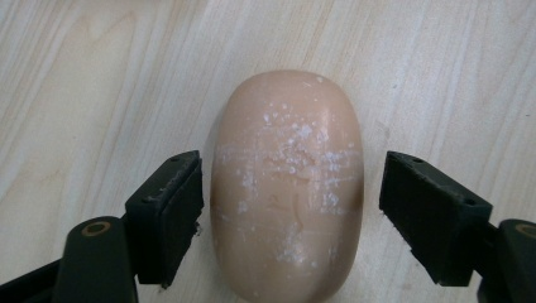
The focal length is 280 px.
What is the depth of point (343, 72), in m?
0.125
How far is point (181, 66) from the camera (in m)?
0.127
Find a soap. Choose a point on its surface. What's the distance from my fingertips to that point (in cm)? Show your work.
Where the fingertips would meet: at (291, 169), depth ≈ 11.4 cm
Soap: at (287, 183), depth ≈ 8.1 cm
Ahead = object depth - fingertip depth = 8.1 - 11.4 = -3.3 cm
Right of the fingertips ≈ -0.4 cm
Down from the fingertips ≈ 0.2 cm
Total distance = sqrt(ahead^2 + right^2 + down^2) = sqrt((-3.3)^2 + (-0.4)^2 + 0.2^2) = 3.3 cm
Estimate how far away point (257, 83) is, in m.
0.091
